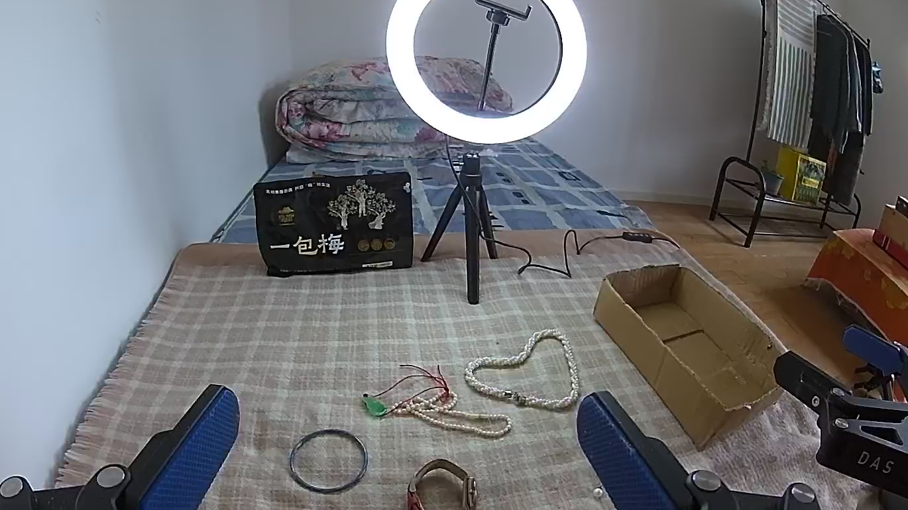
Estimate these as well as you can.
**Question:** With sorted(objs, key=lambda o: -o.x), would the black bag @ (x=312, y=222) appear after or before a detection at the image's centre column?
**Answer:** after

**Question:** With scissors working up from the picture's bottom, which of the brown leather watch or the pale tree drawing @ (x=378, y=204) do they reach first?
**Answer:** the brown leather watch

